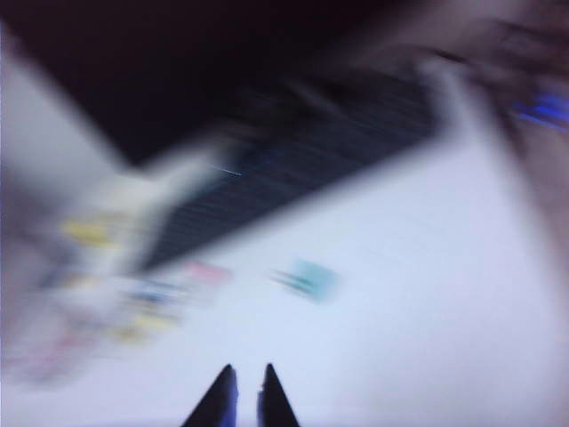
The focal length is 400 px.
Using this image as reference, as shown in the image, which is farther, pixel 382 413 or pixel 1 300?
pixel 1 300

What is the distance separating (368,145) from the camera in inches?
15.53

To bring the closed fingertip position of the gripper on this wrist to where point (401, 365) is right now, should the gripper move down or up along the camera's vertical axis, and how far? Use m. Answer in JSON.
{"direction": "down", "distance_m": 0.046}

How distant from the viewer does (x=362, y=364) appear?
0.772ft

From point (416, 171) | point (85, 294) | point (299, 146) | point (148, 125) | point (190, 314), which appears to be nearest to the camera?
point (416, 171)

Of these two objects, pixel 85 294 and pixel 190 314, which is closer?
pixel 190 314

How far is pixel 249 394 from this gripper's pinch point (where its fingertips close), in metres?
0.194

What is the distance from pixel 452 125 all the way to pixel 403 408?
27.1 cm

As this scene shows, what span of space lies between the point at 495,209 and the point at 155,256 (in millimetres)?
401

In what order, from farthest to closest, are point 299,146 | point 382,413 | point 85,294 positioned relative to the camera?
point 85,294, point 299,146, point 382,413

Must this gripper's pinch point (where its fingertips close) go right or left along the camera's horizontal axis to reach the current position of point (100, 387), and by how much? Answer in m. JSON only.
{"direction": "left", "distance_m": 0.173}

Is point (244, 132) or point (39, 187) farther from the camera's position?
point (39, 187)

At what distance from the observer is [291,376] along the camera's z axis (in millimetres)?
260

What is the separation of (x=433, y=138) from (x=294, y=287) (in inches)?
6.84

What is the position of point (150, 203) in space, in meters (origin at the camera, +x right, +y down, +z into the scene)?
(-0.276, -0.018, 0.804)

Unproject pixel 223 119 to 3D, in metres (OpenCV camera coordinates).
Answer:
(-0.089, -0.124, 0.542)

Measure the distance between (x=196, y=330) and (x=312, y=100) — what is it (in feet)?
1.099

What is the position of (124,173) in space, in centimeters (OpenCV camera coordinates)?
(-31.8, -7.3, 77.9)

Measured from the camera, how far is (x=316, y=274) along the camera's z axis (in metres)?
0.327

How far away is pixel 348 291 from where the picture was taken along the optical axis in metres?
0.289

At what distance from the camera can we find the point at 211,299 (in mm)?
397

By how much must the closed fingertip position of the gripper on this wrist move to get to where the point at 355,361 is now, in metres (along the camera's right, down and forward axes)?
(0.048, 0.051, 0.144)

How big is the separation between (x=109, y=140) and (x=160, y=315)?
0.311 m

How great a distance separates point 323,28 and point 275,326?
1.044 ft

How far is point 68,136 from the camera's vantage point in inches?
30.48

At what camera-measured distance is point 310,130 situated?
1.644ft

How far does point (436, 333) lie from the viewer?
0.223 m
